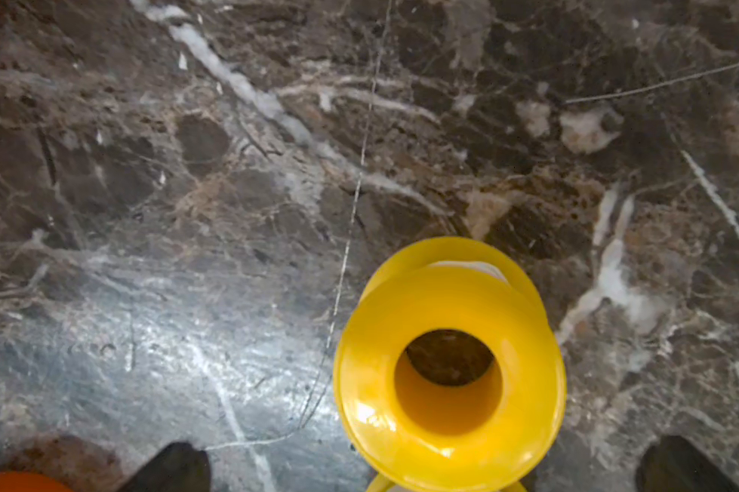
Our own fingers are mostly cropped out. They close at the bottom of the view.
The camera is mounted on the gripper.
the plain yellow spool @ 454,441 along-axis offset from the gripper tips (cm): 2.5
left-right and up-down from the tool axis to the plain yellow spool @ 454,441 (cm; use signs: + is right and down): 0.7, 2.6
